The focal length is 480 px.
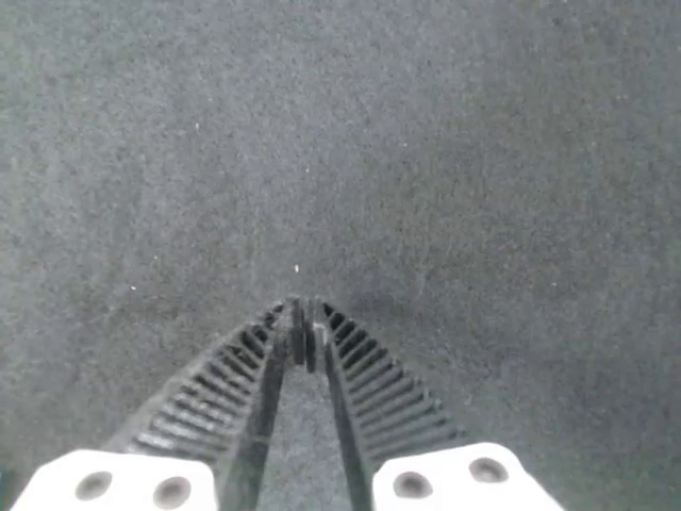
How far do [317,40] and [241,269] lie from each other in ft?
0.215

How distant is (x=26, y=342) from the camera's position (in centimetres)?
14.4

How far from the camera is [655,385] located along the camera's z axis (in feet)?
0.419

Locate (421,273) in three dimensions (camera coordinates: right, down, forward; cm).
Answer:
(2.4, 0.7, 13.1)

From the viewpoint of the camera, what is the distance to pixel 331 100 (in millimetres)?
130

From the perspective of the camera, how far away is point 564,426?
131 mm

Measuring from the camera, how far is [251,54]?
131mm

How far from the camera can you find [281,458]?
0.138m

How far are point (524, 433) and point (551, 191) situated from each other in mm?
66

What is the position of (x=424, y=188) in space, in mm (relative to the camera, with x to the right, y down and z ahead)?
(24, -16, 129)

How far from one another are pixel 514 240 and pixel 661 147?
0.140 feet

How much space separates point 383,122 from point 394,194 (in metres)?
0.019

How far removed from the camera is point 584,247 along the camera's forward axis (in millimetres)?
127

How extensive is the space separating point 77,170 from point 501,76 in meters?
0.119

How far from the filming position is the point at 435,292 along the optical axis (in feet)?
0.429

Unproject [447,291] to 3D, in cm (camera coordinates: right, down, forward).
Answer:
(3.1, 1.2, 13.1)

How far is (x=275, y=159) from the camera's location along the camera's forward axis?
0.132 metres

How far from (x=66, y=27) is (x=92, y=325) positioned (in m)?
0.085
